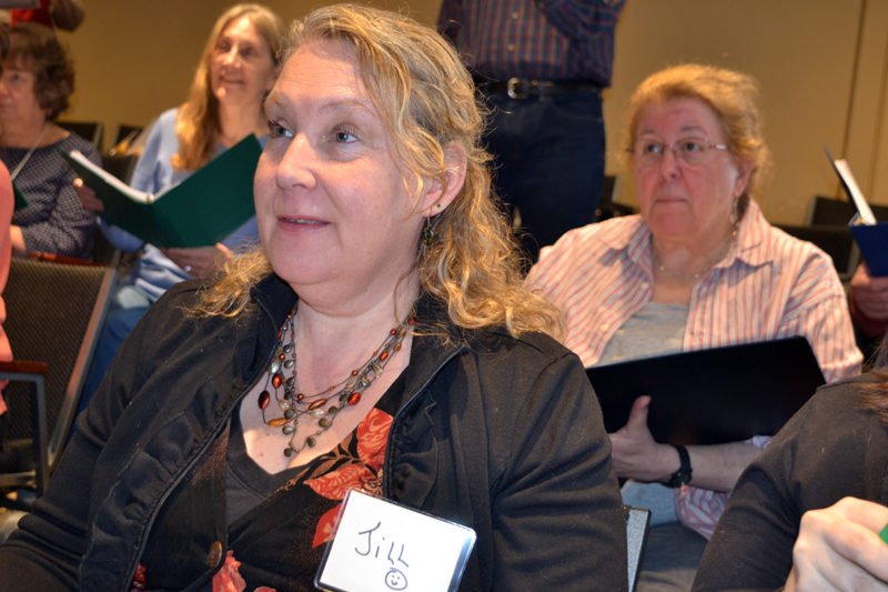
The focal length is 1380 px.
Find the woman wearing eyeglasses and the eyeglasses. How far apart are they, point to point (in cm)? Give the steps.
Woman wearing eyeglasses: pixel (692, 287), depth ~ 194.9 cm
Eyeglasses: pixel (678, 149), depth ~ 201.3 cm
Gap across the image ~ 20.2 cm
Depth gap = 201.3 - 194.9 = 6.4 cm
Total distance = sqrt(gap across the image**2 + depth gap**2) = sqrt(20.2**2 + 6.4**2) = 21.2 cm
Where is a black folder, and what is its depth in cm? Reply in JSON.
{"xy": [710, 390], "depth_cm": 166.0}
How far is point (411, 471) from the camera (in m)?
1.372
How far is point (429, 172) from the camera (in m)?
1.468
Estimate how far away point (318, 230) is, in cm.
144.5
